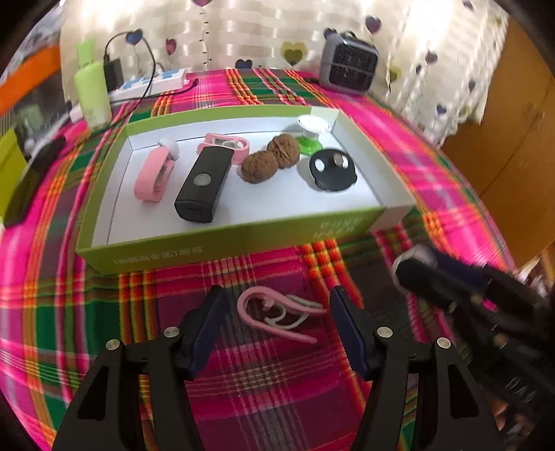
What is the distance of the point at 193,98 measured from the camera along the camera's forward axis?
0.854 feet

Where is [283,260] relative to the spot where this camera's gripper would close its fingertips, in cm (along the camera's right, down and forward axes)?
(0.4, -1.9, 1.0)

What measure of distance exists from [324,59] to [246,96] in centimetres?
18.6

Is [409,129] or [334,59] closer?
[334,59]

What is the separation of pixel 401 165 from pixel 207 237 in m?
0.251

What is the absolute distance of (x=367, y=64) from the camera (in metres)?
0.291

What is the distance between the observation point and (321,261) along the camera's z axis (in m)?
0.144

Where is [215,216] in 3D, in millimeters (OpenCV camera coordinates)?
(-45, -14, 151)

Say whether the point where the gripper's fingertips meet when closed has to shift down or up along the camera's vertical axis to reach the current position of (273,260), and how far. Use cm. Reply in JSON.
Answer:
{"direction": "up", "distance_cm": 1.9}

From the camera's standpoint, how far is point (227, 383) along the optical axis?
0.095 meters

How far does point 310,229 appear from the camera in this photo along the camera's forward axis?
5.14 inches

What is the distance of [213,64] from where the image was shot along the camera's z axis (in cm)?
37.2

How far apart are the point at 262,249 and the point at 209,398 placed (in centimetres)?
9.9

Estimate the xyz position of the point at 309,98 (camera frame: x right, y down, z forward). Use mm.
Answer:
(55, -234, 306)

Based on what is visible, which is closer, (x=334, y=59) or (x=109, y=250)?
(x=109, y=250)

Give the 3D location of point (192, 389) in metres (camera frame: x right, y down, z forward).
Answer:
(-0.047, 0.086, 0.090)

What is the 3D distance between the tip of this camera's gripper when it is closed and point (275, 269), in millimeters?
15

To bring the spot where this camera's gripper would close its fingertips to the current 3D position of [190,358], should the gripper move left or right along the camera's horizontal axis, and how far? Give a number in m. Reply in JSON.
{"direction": "left", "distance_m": 0.032}

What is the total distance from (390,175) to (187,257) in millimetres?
173

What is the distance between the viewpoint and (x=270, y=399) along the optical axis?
0.093 metres

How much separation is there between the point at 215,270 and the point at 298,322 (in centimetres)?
6.0

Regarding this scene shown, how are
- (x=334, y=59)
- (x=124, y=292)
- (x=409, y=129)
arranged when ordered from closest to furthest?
(x=124, y=292) < (x=334, y=59) < (x=409, y=129)

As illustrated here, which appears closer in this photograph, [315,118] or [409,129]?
[315,118]

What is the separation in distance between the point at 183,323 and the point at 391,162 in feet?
0.888

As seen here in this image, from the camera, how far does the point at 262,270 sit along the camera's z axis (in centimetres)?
13.5

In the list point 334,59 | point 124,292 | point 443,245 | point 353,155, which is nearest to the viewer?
point 124,292

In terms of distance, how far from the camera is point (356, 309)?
3.54 inches
